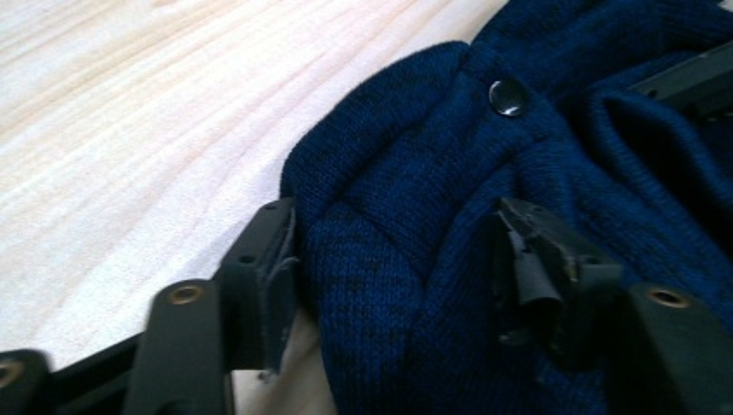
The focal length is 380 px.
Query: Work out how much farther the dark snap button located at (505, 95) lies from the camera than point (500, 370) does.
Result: Around 0.022 m deeper.
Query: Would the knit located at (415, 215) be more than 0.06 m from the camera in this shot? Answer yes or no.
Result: yes
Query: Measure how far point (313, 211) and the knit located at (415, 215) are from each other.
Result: 0.025 m
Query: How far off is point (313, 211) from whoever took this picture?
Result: About 0.095 m from the camera.
